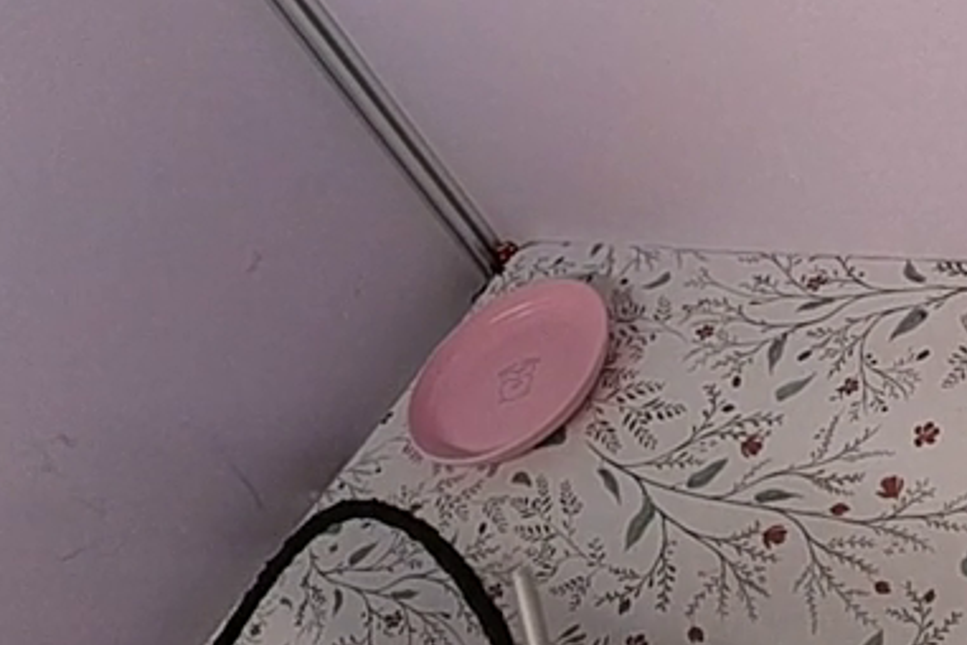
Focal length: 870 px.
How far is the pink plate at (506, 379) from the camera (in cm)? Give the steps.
Physical size ≈ 19.3 cm
Edges: (428, 456), (593, 291)
Size in pixels = √((593 - 428)² + (456 - 291)²) = 233 px
Depth = focal length · physical size / size in pixels = 870 · 19.3 / 233 = 72.1 cm
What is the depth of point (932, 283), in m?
0.552
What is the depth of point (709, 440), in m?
0.566
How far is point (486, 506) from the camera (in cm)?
64.0
